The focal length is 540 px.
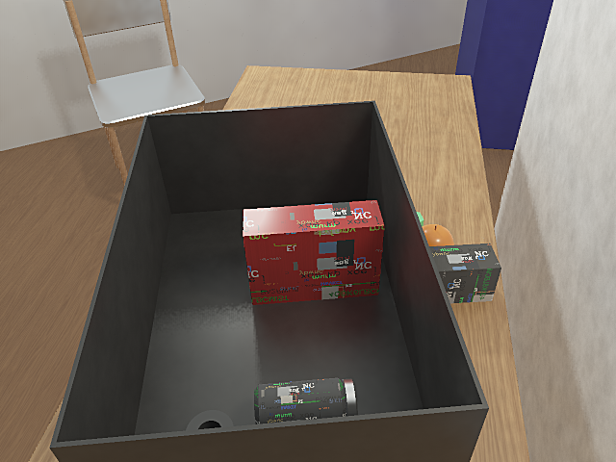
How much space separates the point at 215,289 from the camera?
920mm

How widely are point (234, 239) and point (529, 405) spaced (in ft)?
2.684

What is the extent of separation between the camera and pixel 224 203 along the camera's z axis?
106.9 cm

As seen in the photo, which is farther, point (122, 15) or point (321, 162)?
point (122, 15)

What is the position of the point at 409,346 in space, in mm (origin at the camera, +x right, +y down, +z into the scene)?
(150, 171, 801)

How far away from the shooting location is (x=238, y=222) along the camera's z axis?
3.444ft

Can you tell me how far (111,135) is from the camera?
2.230 meters

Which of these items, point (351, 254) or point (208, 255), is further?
point (208, 255)

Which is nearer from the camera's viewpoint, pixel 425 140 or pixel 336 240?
pixel 336 240

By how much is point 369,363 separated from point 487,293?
0.761ft

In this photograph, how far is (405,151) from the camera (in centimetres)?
122.8

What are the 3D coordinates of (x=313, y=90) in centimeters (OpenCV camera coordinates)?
(1.4, -37.6, 146.0)

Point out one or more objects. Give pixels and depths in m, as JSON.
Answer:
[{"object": "jar", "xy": [304, 400], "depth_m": 0.692}, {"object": "box", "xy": [313, 251], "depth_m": 0.824}]

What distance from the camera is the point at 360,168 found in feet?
3.418

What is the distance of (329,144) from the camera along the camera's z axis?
1.001 metres

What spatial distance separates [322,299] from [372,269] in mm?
100

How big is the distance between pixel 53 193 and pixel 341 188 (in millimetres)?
2005

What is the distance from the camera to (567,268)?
110.9 centimetres
